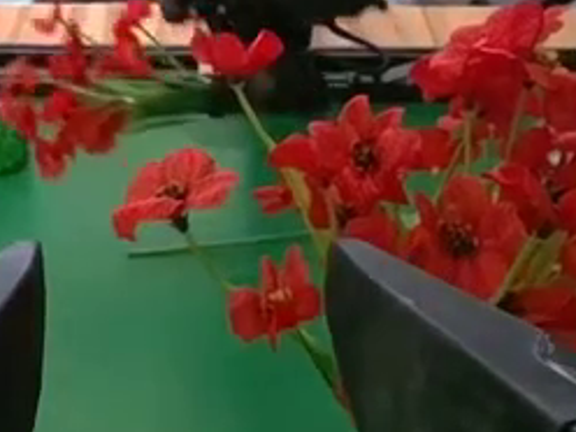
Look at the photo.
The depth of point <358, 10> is 17.3 inches.
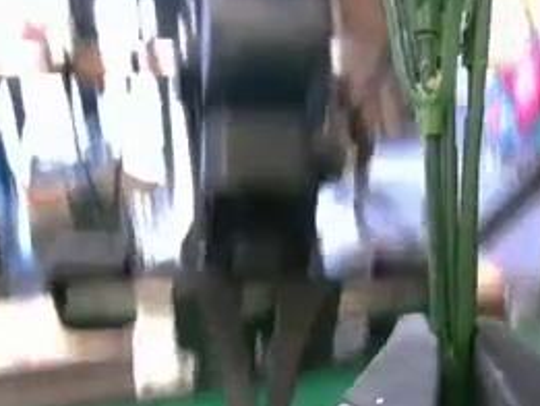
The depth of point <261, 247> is 12.8 inches.
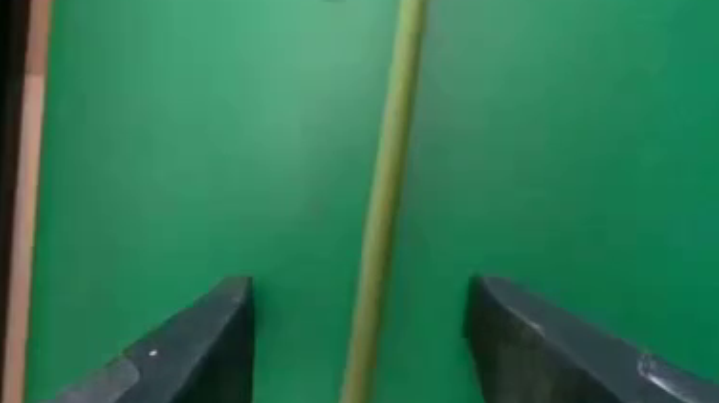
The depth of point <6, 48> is 4.2 inches.
